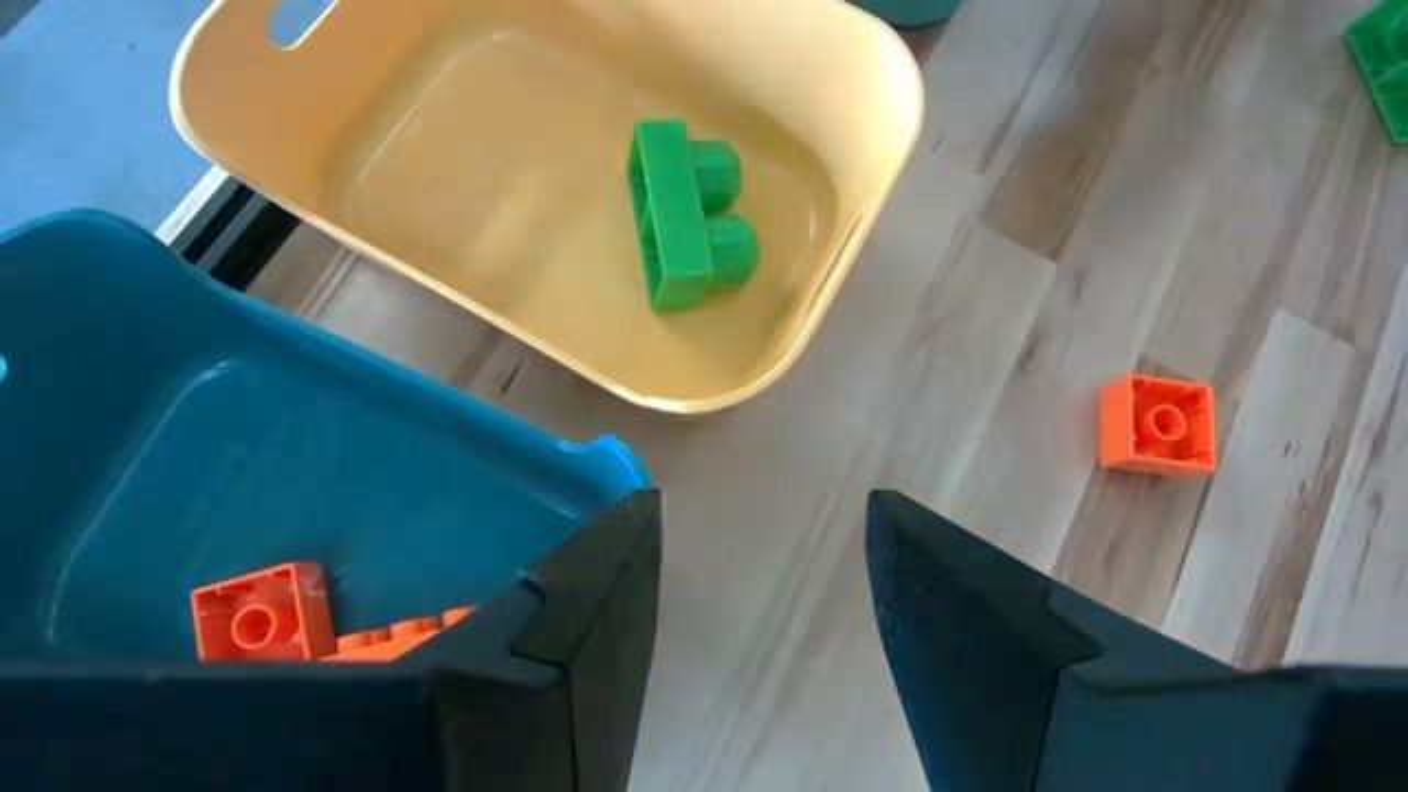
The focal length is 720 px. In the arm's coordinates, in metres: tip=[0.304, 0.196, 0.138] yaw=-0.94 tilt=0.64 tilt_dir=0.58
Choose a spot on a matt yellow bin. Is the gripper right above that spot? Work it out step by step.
Matt yellow bin: pixel (432, 124)
Going straight down, the gripper lands at: (723, 580)
Offset right in the image ≈ -0.119 m
Offset up in the image ≈ 0.180 m
Image right, in the arm's axes = (cos(yaw), sin(yaw)) = (cos(-0.94), sin(-0.94)) = (0.590, -0.808)
Image up, in the arm's axes = (-sin(yaw), cos(yaw)) = (0.808, 0.590)
Move = offset right · image right + offset up · image up = -0.119 · (0.590, -0.808) + 0.180 · (0.808, 0.590) = (0.075, 0.202) m
Goal = tip + move = (0.304, 0.196) + (0.075, 0.202) = (0.379, 0.398) m
Distance to move = √(0.075² + 0.202²) = 0.215 m
Lined up (within 0.02 m)? 0.215 ≥ 0.02, so no
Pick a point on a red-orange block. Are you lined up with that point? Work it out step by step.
Red-orange block: pixel (1156, 410)
Going straight down, the gripper lands at: (723, 580)
Offset right in the image ≈ 0.160 m
Offset up in the image ≈ 0.059 m
Image right, in the arm's axes = (cos(yaw), sin(yaw)) = (cos(-0.94), sin(-0.94)) = (0.590, -0.808)
Image up, in the arm's axes = (-sin(yaw), cos(yaw)) = (0.808, 0.590)
Move = offset right · image right + offset up · image up = 0.160 · (0.590, -0.808) + 0.059 · (0.808, 0.590) = (0.142, -0.094) m
Goal = tip + move = (0.304, 0.196) + (0.142, -0.094) = (0.446, 0.102) m
Distance to move = √(0.142² + (-0.094)²) = 0.170 m
Lined up (within 0.02 m)? 0.170 ≥ 0.02, so no
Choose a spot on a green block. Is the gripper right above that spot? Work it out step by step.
Green block: pixel (683, 172)
Going straight down, the gripper lands at: (723, 580)
Offset right in the image ≈ -0.016 m
Offset up in the image ≈ 0.141 m
Image right, in the arm's axes = (cos(yaw), sin(yaw)) = (cos(-0.94), sin(-0.94)) = (0.590, -0.808)
Image up, in the arm's axes = (-sin(yaw), cos(yaw)) = (0.808, 0.590)
Move = offset right · image right + offset up · image up = -0.016 · (0.590, -0.808) + 0.141 · (0.808, 0.590) = (0.104, 0.096) m
Goal = tip + move = (0.304, 0.196) + (0.104, 0.096) = (0.408, 0.292) m
Distance to move = √(0.104² + 0.096²) = 0.142 m
Lined up (within 0.02 m)? 0.142 ≥ 0.02, so no
